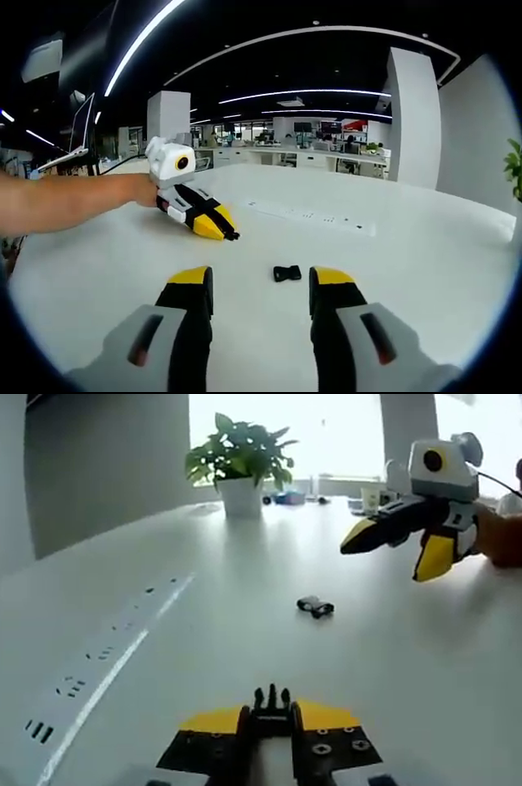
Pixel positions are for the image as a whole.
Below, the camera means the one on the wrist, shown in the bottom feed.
Camera distance of the white table at [448, 680]?
12.4 centimeters
Can you tell how far the potted plant at [239, 465] is from the camera?
69.5 centimeters
How much is the distance from the white table at [448, 680] to the long white power strip at [92, 680]?
23.5 centimeters
camera to the surface at [328, 597] distance pls
24.6 centimeters
Can you tell how far the long white power strip at [92, 680] is from the camera?
14.6 centimeters
Let me know the depth of the surface at [82, 431].
172.2 centimeters
whether the surface at [261, 668] is farther from the viewer than the surface at [191, 562]
nope
How far off is the surface at [364, 704] from whoever took this picture?
12.4 centimeters
